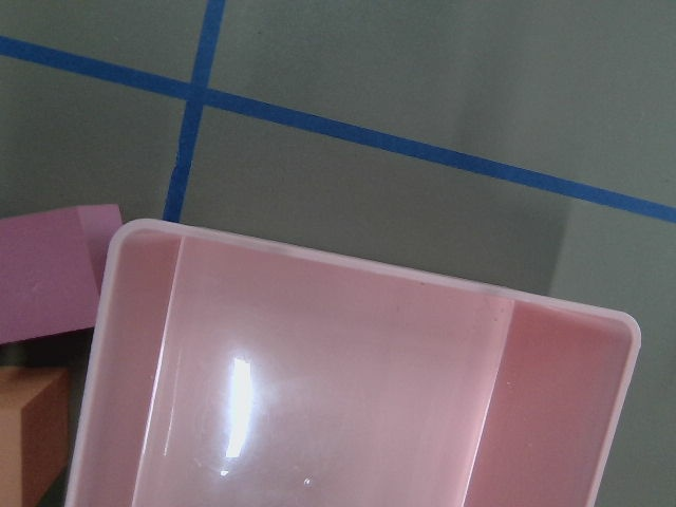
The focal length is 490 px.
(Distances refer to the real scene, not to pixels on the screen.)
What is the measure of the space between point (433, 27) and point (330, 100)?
7.9 centimetres

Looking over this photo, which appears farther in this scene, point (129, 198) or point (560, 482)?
point (129, 198)

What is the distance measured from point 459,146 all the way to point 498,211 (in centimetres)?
5.0

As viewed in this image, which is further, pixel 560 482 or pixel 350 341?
pixel 350 341

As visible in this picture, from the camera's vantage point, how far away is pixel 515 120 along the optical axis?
0.315 m

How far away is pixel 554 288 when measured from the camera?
0.333 meters

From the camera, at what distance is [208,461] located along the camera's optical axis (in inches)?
12.13

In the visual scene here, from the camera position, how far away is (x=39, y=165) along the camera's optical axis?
0.924ft

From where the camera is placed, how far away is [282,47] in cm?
29.1

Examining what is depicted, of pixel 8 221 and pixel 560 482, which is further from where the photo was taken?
pixel 560 482

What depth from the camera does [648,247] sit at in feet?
1.110

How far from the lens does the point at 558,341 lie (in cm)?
27.8

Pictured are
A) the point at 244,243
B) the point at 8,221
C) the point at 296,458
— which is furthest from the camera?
the point at 296,458

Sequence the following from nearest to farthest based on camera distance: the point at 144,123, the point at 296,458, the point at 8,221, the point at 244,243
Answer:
the point at 244,243 < the point at 8,221 < the point at 144,123 < the point at 296,458

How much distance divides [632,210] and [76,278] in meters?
0.344

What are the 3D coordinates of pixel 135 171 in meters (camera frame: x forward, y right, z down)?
(0.289, -0.120, -0.047)

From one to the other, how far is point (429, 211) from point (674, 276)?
0.186 metres

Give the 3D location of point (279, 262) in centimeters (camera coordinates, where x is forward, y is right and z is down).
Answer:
(30.0, -3.6, 0.7)

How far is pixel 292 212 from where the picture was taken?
0.996 ft

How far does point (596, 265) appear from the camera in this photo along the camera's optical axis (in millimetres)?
335

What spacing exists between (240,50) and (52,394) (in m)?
0.225

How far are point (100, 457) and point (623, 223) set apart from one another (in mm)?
344

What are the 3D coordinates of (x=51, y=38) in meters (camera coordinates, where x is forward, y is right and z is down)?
(0.274, -0.162, -0.121)
